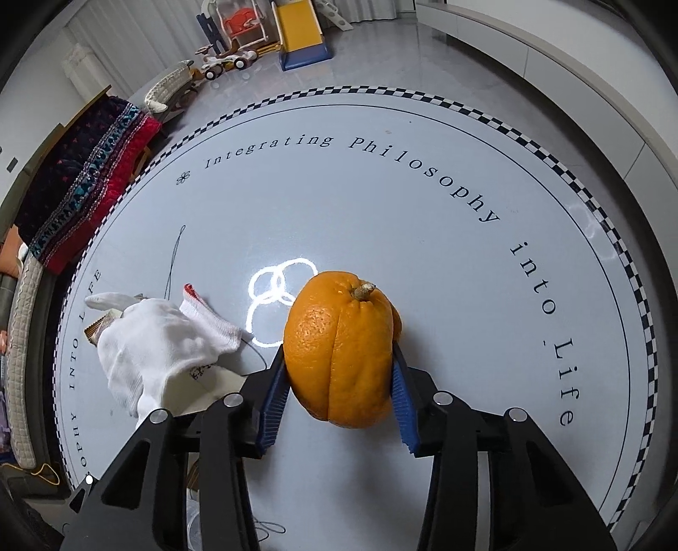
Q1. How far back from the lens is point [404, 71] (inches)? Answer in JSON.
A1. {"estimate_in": 42.8}

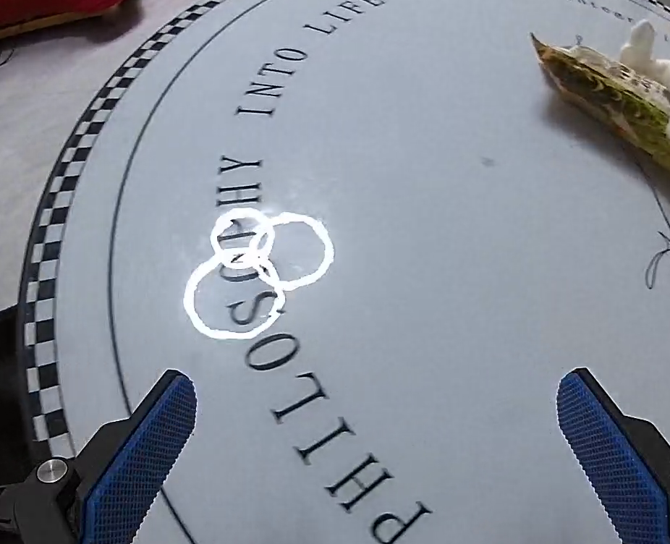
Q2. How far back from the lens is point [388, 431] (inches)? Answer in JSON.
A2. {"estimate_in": 6.9}

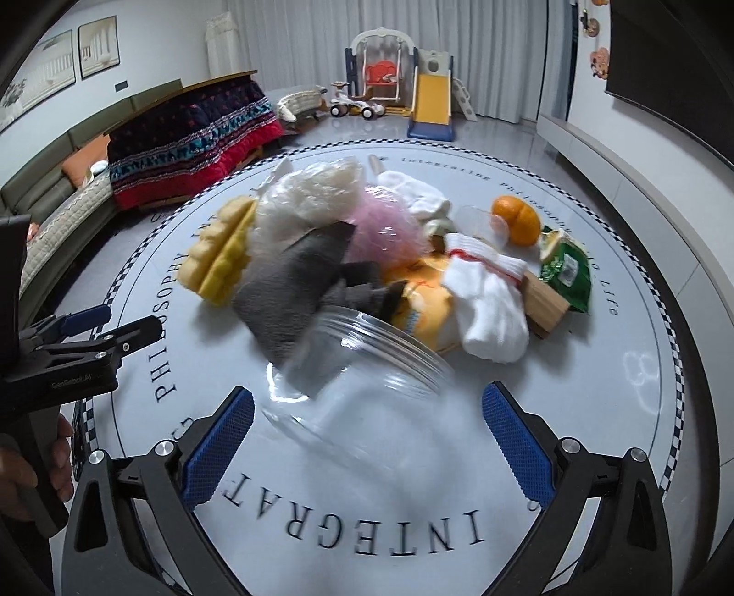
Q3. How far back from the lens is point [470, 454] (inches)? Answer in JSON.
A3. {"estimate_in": 6.3}

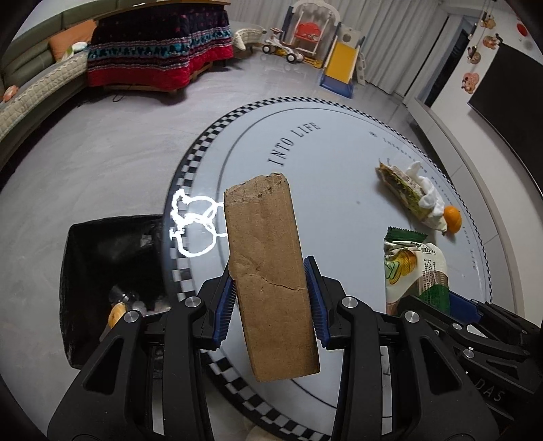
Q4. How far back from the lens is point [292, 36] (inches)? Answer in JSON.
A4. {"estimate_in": 87.0}

